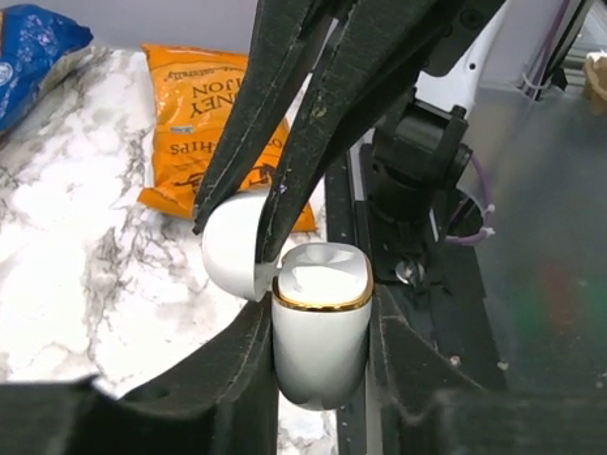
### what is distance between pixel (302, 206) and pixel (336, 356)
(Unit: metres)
0.034 m

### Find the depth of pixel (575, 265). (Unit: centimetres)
54.4 cm

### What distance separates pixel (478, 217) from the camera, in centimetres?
57.1 cm

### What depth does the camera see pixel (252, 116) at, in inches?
4.4 in

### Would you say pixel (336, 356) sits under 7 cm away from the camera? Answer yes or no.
no

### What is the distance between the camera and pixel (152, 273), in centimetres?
47.6 cm

